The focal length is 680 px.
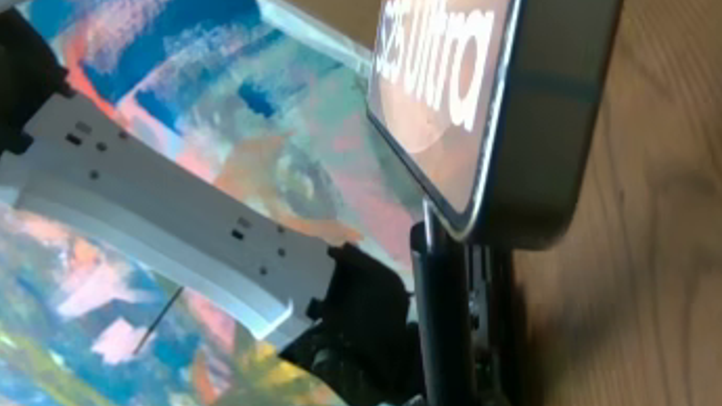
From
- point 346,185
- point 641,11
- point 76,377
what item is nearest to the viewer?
point 641,11

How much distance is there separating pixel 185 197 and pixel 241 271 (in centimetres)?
5.5

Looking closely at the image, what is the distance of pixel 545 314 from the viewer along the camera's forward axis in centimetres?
50.8

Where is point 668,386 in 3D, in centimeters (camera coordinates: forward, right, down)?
(35.0, 16.7, 9.9)

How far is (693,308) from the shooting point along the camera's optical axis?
35.9cm

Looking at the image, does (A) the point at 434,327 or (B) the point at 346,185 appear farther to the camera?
(B) the point at 346,185

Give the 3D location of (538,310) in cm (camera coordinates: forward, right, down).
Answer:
(51.8, 13.9, 8.4)

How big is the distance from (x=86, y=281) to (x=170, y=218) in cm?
101.3

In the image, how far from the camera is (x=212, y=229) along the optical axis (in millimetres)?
418

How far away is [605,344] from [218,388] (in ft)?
3.831

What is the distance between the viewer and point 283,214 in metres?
1.171

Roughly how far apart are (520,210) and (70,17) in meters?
1.114

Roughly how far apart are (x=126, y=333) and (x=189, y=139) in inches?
19.45

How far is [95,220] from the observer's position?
1.325 ft

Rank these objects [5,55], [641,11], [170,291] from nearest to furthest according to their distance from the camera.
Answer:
[5,55], [641,11], [170,291]

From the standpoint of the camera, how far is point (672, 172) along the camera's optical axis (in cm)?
44.0

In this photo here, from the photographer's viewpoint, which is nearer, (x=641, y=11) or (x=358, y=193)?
(x=641, y=11)

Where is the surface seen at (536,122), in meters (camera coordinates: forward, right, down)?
(0.051, 0.013, -0.006)

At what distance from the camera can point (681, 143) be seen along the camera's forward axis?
1.472 feet

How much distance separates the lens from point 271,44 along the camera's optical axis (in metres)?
1.010

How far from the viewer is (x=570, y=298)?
1.588 feet

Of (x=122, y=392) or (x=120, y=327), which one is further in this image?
(x=122, y=392)

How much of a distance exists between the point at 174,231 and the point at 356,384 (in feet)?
0.506
